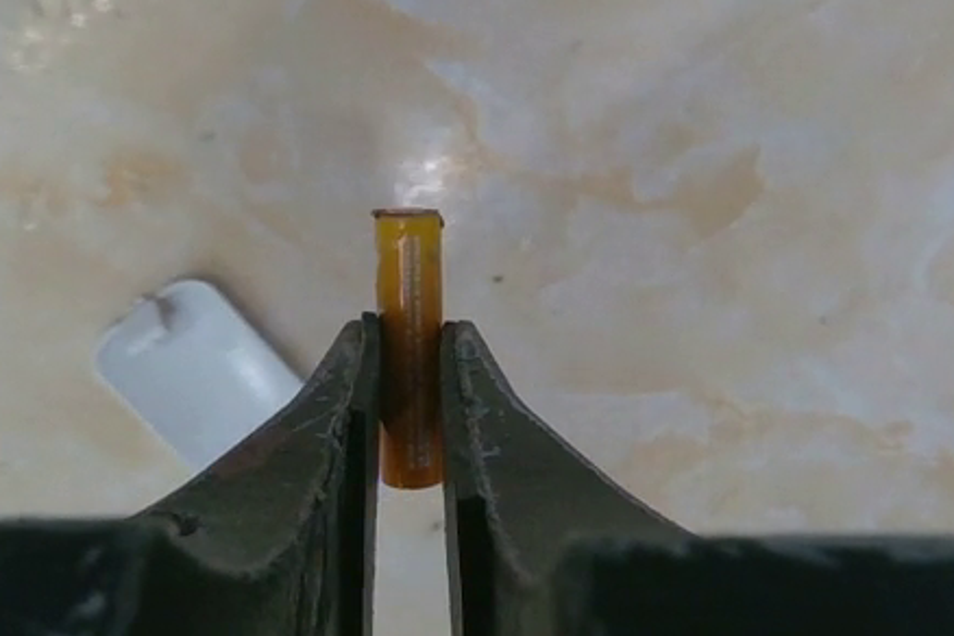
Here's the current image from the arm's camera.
In the approach direction, what's the distance between the fingertips and the orange-brown battery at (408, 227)? Tell me briefly. Approx. 0.011 m.
